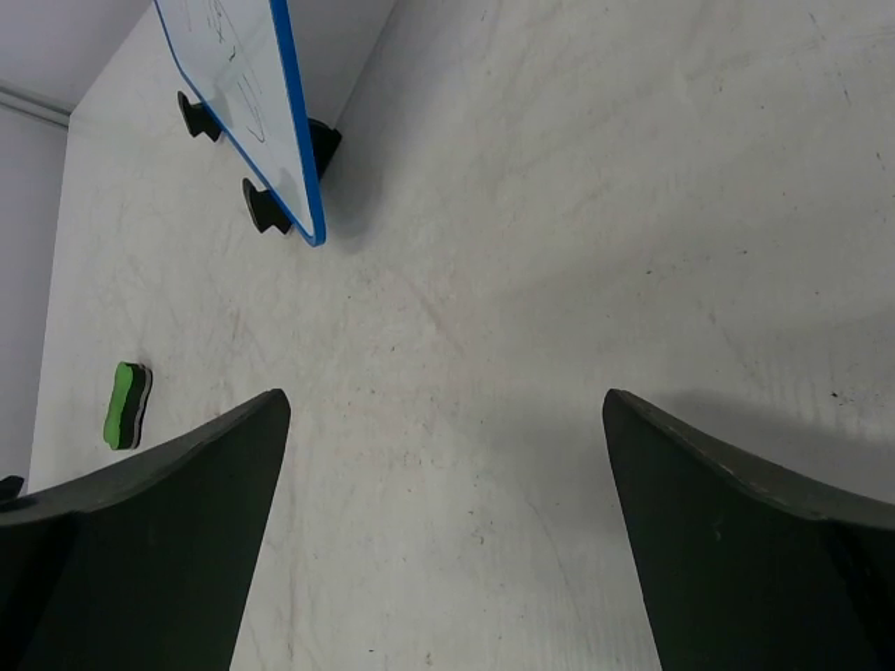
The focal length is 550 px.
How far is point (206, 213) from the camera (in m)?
0.429
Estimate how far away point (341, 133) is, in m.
0.319
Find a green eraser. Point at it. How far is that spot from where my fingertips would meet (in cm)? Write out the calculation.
Where the fingertips would meet: at (444, 407), depth: about 14.9 cm
Green eraser: at (122, 429), depth: about 45.2 cm
Ahead = object depth - fingertip depth = 45.2 - 14.9 = 30.3 cm
Right of the fingertips: about -27.2 cm
Down from the fingertips: about 5.5 cm
Total distance = sqrt(ahead^2 + right^2 + down^2) = sqrt(30.3^2 + (-27.2)^2 + 5.5^2) = 41.1 cm
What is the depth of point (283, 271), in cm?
34.3
